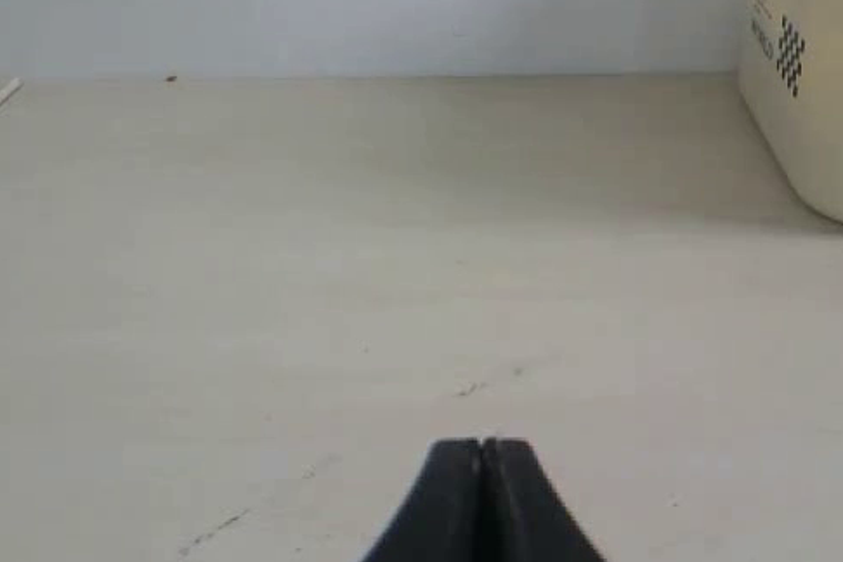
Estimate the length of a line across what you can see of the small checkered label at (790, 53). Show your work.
Physical size ≈ 3.4 cm
Edges: (786, 84), (795, 24)
Apparent size = √((795 − 786)² + (84 − 24)²) = 61 px
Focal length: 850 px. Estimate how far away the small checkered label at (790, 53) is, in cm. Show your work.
Distance from the camera = focal length × physical size ÷ apparent size = 850 × 3.4 ÷ 61 = 47.4 cm
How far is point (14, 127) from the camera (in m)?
0.603
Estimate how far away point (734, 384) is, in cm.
38.0
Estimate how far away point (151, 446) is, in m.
0.356
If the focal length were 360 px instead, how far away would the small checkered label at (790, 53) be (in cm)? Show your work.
Distance from the camera = focal length × physical size ÷ apparent size = 360 × 3.4 ÷ 61 = 20.1 cm
